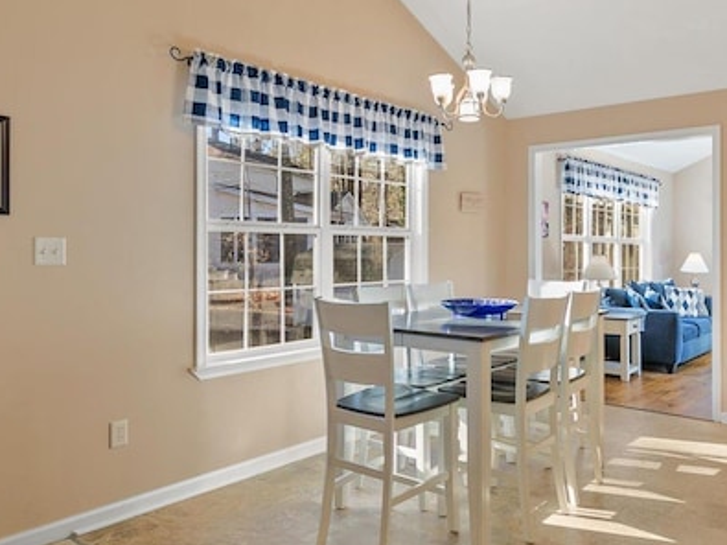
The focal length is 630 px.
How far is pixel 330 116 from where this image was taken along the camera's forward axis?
385 centimetres

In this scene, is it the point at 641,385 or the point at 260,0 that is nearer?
the point at 260,0

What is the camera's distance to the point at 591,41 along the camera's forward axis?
423cm

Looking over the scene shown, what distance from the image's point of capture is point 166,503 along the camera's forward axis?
3256 millimetres

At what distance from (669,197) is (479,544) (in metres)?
8.31

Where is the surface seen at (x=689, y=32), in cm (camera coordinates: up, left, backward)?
(156, -211, -383)

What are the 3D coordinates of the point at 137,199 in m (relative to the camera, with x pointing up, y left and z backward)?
(0.34, 1.04, -3.12)

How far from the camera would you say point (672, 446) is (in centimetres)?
372

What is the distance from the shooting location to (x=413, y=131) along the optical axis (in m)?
4.39

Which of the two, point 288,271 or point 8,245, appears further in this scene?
point 288,271

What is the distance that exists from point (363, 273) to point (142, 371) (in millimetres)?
1610

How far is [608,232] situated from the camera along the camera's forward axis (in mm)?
7806

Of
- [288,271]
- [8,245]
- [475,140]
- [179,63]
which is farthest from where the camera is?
[475,140]

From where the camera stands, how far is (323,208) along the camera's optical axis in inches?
159

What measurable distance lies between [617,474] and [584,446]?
428 mm

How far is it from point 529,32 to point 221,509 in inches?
142

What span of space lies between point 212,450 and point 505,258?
3.03 meters

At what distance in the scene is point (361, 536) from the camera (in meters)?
2.78

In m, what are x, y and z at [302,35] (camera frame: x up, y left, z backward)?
(1.40, 0.35, -3.78)

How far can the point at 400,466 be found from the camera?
3.58 m

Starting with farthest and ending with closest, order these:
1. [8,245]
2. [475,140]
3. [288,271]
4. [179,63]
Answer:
[475,140]
[288,271]
[179,63]
[8,245]

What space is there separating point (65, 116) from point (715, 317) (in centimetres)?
412

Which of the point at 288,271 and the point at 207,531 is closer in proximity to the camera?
the point at 207,531
